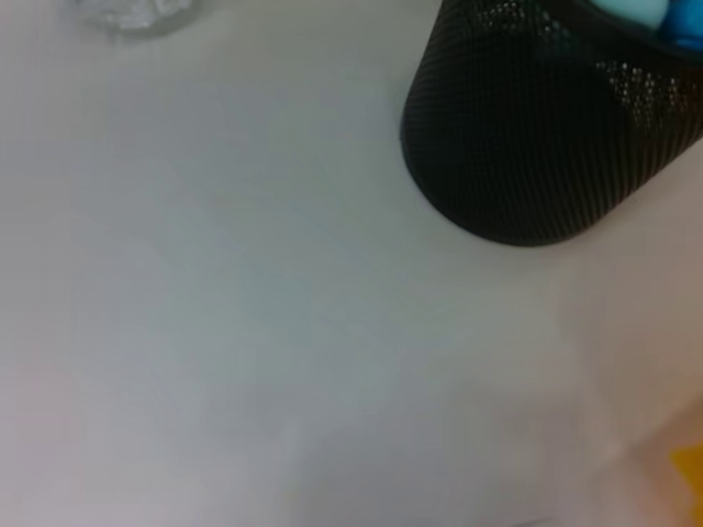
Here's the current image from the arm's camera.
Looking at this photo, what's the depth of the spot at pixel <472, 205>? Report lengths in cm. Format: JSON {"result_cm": 20.4}
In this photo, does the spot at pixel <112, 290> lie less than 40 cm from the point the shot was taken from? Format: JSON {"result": true}
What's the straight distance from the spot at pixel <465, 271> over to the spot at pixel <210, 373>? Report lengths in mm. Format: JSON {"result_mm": 86}
